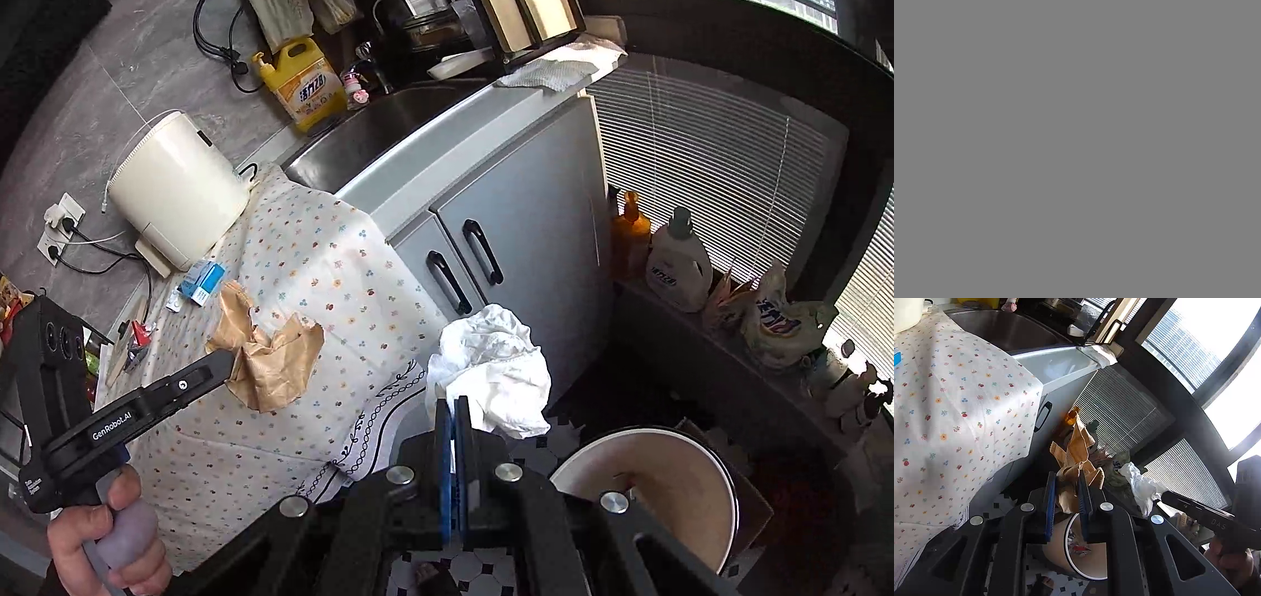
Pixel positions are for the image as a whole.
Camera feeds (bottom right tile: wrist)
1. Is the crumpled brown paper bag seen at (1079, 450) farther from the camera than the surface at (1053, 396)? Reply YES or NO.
NO.
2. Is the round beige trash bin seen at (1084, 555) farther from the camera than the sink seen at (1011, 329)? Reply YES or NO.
YES.
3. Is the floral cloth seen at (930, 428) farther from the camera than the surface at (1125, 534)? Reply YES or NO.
YES.
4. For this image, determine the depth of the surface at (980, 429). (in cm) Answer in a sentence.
The distance between the lens and the surface at (980, 429) is 17.6 cm.
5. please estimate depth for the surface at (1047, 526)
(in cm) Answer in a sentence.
The surface at (1047, 526) has a depth from the camera of 7.1 cm.
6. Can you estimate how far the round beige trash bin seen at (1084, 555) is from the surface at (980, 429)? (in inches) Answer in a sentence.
The real-world distance between the surface at (980, 429) and the round beige trash bin seen at (1084, 555) is approximately 24.1 in.
